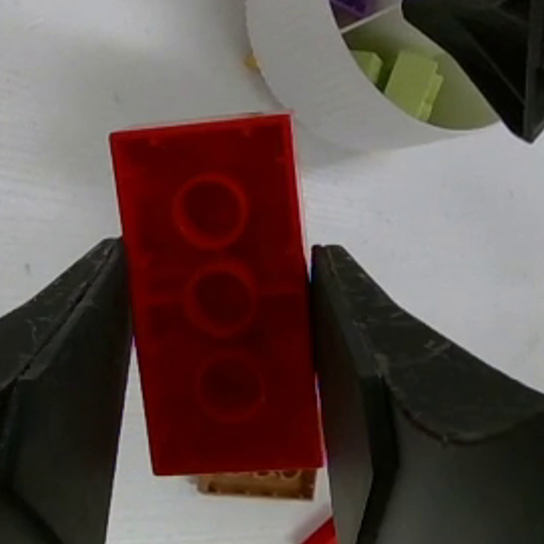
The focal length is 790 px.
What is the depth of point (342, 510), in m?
0.098
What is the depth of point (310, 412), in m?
0.139
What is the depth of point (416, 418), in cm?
6.6
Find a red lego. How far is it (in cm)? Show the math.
Location: (211, 221)
Edge pixels: (200, 123), (237, 471)
Apparent span = √((237 - 200)² + (471 - 123)²) = 350 px
True span ≈ 6.3 cm
Distance = focal length × true span / apparent span = 790 × 6.3 / 350 = 14.2 cm
